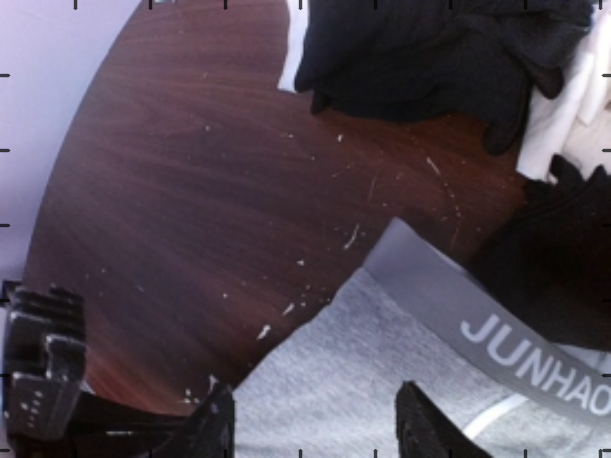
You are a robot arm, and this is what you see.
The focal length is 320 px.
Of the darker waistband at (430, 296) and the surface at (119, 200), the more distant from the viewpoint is the surface at (119, 200).
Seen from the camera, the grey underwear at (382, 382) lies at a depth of 14.8 cm.
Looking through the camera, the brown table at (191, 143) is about 24.3 cm away.
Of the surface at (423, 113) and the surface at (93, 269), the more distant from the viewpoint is the surface at (93, 269).
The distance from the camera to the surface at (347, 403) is 15.1 cm.
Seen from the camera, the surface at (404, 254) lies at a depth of 15.7 cm.
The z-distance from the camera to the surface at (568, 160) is 12.5 cm.
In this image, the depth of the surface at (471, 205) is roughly 16.7 cm.
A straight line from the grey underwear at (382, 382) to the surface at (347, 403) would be 2.2 cm long.
